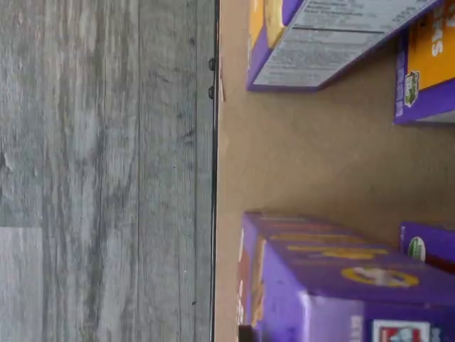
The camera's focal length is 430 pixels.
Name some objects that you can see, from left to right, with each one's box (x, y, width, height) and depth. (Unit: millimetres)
1. purple cardboard box: [247, 0, 192, 90], 186 mm
2. purple cardboard box: [395, 0, 60, 124], 258 mm
3. purple cardboard box: [400, 222, 55, 52], 256 mm

